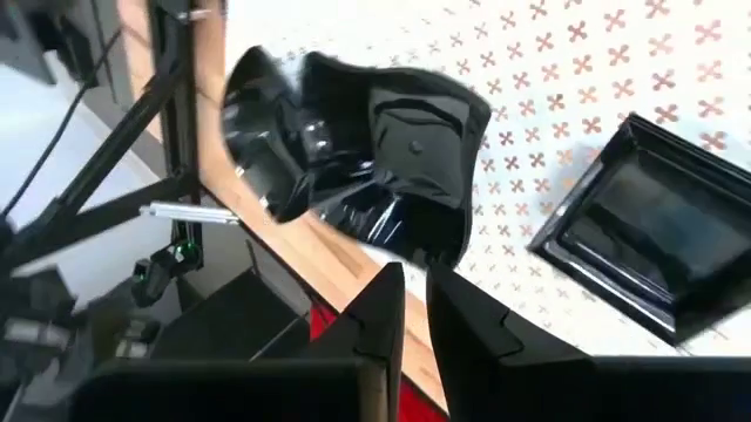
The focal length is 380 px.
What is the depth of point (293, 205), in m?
0.243
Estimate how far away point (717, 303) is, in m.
0.124
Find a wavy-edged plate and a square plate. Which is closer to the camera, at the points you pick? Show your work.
Wavy-edged plate: at (365, 148), depth ~ 19.7 cm
Square plate: at (640, 223), depth ~ 12.8 cm
Depths: 12.8 < 19.7
Closer: square plate
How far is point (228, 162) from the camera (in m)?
0.591
